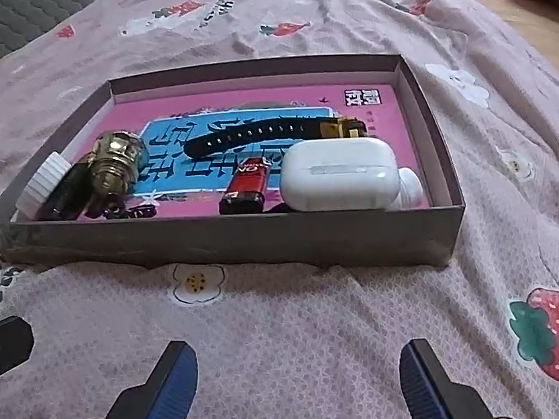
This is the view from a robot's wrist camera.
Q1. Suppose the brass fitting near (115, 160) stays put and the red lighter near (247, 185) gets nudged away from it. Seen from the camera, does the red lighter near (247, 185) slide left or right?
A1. Right.

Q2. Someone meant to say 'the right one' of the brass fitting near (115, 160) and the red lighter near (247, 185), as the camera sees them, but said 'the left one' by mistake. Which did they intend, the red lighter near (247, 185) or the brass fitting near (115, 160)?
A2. The red lighter.

